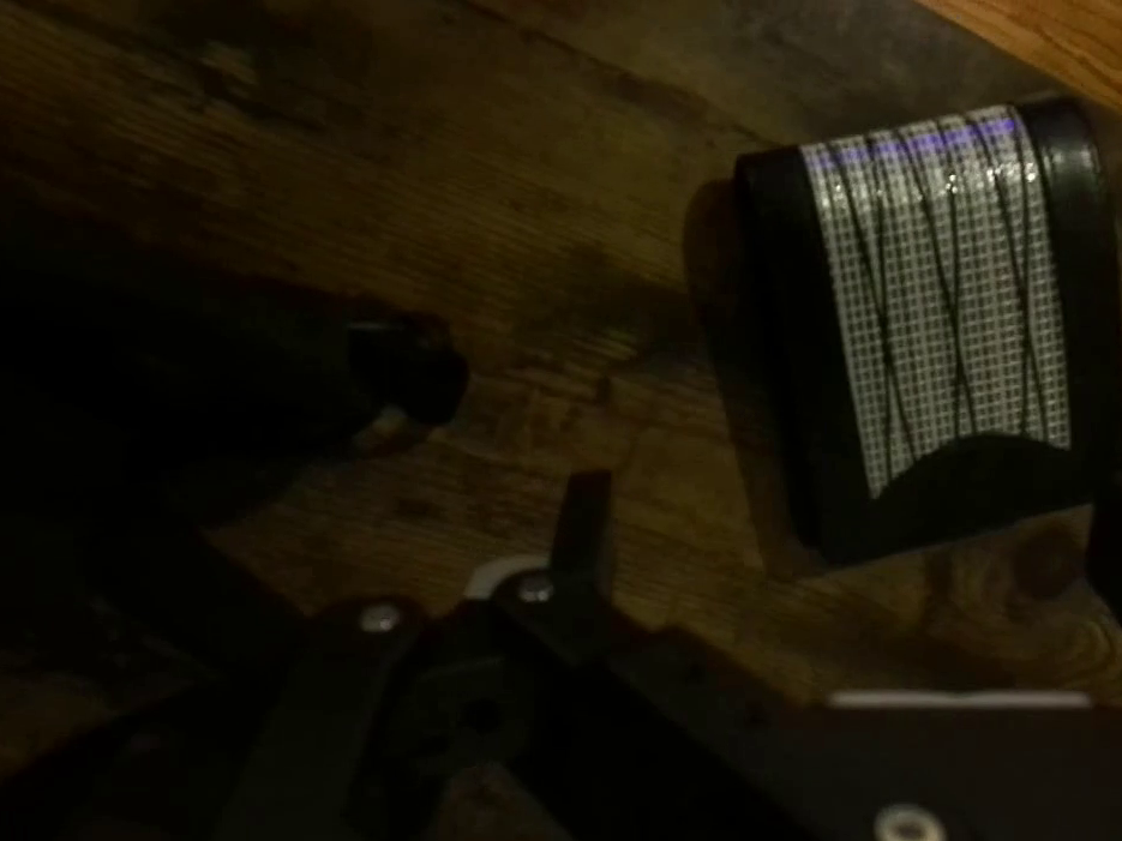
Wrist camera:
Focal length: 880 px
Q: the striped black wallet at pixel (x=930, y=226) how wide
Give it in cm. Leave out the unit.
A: 9.5
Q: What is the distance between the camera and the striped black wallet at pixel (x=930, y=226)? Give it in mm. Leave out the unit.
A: 225
